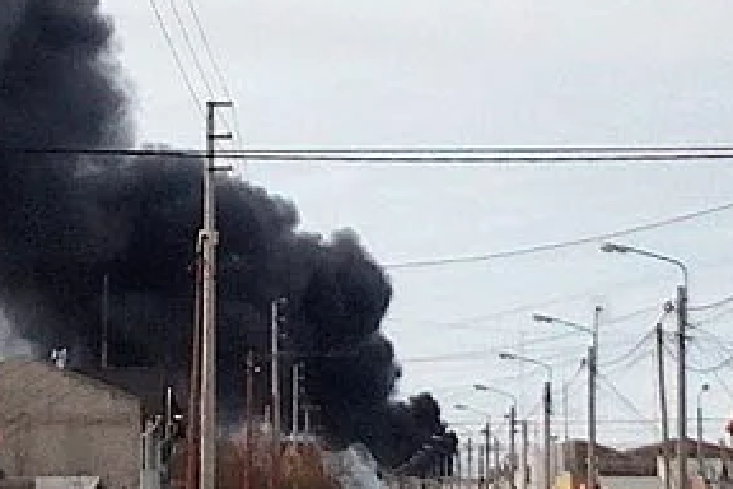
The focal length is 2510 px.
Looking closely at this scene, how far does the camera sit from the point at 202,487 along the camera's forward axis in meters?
46.9

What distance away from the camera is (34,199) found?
7900 centimetres

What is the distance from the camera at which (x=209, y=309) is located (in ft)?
150

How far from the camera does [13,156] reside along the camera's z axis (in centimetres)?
7468

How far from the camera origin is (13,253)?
7925 centimetres

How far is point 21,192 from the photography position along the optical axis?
77.7 metres
